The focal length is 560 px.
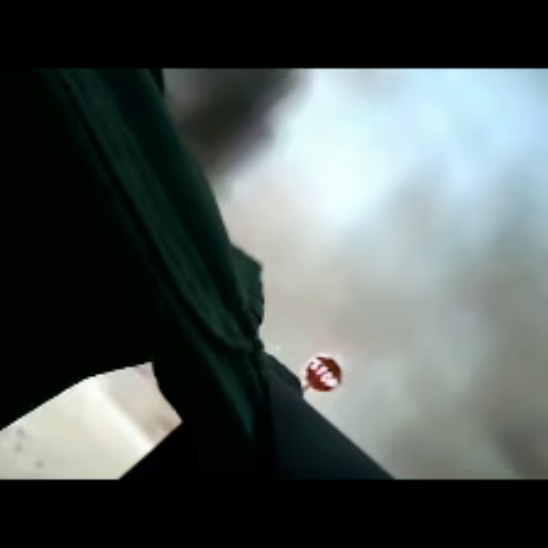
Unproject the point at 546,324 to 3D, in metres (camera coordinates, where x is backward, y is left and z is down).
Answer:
(-0.483, -0.265, 0.017)

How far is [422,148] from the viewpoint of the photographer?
17.52 inches

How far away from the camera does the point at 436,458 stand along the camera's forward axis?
0.49 metres

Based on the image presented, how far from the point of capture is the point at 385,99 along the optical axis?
0.44 metres

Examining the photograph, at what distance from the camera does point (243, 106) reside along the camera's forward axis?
42.9 centimetres

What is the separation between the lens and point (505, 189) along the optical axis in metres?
0.46

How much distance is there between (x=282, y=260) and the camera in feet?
1.45

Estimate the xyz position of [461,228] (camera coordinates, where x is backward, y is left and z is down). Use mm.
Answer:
(-459, -183, -62)

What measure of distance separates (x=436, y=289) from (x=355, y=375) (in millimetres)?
97

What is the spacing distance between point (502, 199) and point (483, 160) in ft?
0.12

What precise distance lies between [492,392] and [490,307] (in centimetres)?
7.6

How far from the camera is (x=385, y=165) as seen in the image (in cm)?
44.3

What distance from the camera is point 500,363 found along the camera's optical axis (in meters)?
0.48

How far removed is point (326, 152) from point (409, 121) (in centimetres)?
7.2

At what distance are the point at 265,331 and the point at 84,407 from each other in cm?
15.5

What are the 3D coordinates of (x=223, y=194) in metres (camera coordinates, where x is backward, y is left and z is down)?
(-0.433, 0.011, -0.085)

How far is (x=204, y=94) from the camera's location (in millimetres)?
423

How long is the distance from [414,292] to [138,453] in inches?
10.32
